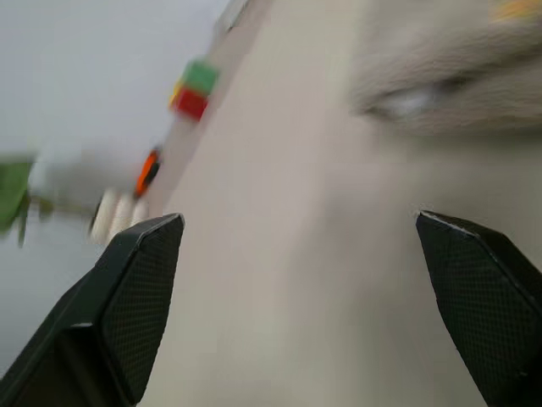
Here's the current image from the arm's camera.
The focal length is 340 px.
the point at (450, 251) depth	8 centimeters
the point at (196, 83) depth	50 centimeters
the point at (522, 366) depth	6 centimeters
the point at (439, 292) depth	9 centimeters
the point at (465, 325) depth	8 centimeters
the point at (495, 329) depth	7 centimeters
